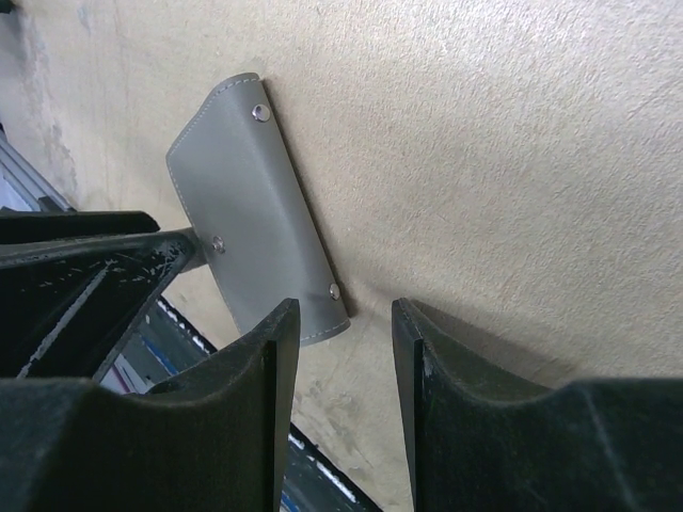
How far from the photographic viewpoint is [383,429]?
18.4cm

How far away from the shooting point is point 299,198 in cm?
16.1

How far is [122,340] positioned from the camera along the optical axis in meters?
0.165

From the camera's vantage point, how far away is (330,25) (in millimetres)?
134

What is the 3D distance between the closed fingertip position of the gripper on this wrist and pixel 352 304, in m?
0.021

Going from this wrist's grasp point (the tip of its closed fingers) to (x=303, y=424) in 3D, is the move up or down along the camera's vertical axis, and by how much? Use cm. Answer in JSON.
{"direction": "down", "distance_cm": 7.4}

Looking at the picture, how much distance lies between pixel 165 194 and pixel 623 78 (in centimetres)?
24.2

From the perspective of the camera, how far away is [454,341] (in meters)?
0.101

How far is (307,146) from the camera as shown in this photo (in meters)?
0.159

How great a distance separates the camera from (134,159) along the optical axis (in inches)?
10.78

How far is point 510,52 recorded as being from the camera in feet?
0.331

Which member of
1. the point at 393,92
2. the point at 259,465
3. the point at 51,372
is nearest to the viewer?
the point at 259,465

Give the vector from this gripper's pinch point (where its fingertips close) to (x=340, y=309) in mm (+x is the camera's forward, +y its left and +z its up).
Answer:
(16, 2, -3)

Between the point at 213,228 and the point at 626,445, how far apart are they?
184mm

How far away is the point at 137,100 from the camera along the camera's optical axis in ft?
0.803

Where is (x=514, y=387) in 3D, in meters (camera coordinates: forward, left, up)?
(0.072, -0.029, -0.022)

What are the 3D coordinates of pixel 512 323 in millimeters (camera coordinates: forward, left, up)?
(124, -49, -18)

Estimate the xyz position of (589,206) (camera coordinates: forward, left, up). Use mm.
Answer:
(100, -58, 13)

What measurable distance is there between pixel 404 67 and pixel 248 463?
4.31 inches

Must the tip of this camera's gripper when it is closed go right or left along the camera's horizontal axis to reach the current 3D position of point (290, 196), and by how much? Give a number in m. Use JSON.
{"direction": "left", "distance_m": 0.021}

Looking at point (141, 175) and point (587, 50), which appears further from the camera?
point (141, 175)

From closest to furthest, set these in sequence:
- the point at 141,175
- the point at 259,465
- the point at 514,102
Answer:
the point at 259,465 < the point at 514,102 < the point at 141,175

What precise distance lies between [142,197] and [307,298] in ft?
0.608

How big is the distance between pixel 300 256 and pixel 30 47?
0.358m

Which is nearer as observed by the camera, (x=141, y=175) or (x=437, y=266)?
(x=437, y=266)

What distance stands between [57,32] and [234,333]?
0.254m

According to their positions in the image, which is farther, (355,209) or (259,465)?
(355,209)
